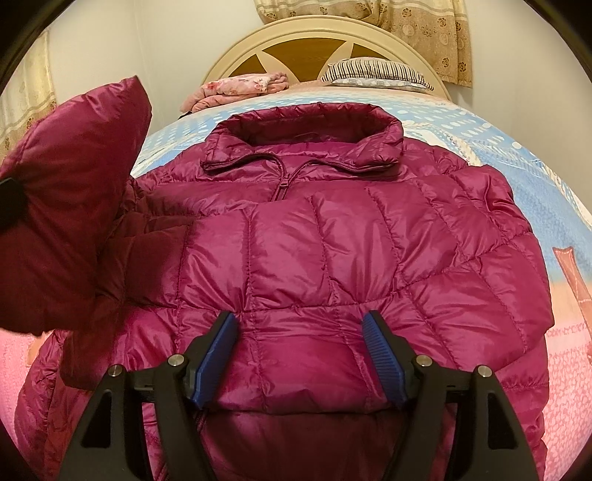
In terms of distance to the camera, between the spot at (424,334) and the spot at (343,63) the larger belongs to the spot at (343,63).
The range from the camera to the spot at (295,171) is 225 millimeters.
The camera depth at the spot at (271,355) is 102 millimeters.
Between the spot at (220,410) and the spot at (135,321), the more distant from the lens is the spot at (135,321).
From the spot at (135,321) to the spot at (220,410) it is 77 millimeters.
As far as I can tell, the spot at (396,360) is 72 millimeters from the camera.
Straight-line distance, the spot at (295,171) to the spot at (396,360): 202 millimeters.
